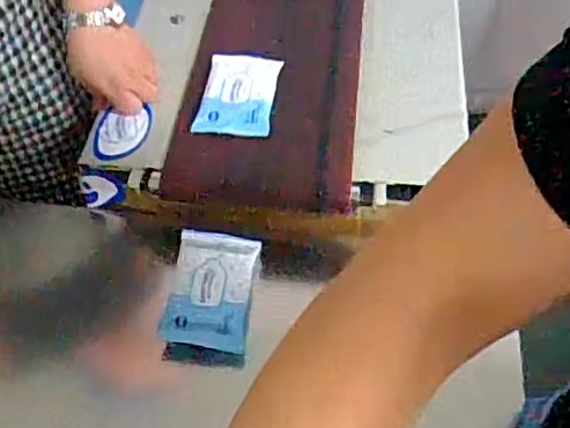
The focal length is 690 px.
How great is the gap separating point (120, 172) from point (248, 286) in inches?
8.39

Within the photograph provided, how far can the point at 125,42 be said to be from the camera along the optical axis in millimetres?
837

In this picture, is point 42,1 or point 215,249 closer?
point 215,249

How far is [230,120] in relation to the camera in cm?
82.3

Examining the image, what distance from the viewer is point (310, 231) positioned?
82.1 cm

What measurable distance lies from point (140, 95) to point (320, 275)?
0.318 metres

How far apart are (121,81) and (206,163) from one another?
0.513 ft

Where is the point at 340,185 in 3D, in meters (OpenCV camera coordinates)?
(0.062, -0.034, 0.826)

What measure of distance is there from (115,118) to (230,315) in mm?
313

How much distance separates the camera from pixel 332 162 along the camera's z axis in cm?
81.8

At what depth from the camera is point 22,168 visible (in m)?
0.962

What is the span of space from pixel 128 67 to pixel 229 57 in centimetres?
13.6

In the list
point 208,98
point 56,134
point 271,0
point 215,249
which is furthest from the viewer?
point 271,0

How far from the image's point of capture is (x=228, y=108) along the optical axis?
33.15 inches

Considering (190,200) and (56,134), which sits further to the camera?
(56,134)

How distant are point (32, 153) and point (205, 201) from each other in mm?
289

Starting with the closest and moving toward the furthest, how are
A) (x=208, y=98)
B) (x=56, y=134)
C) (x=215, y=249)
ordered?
(x=215, y=249) < (x=208, y=98) < (x=56, y=134)

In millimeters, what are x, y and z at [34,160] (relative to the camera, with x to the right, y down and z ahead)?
(-361, -78, 956)

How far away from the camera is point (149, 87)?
86.5 cm

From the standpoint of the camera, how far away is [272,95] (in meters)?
0.854

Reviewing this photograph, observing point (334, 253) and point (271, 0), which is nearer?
point (334, 253)

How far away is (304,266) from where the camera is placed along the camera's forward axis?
843 millimetres

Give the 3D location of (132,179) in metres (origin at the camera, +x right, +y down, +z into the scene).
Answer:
(-0.184, -0.041, 0.819)
